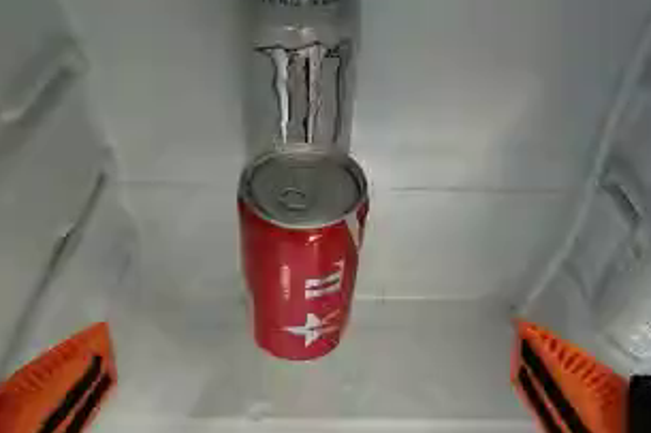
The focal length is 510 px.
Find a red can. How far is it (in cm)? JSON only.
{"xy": [304, 201], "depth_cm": 20.9}
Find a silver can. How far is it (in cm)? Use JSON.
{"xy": [299, 1], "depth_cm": 24.3}
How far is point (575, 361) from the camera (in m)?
0.149
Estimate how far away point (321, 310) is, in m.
0.233
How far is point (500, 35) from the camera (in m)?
0.318
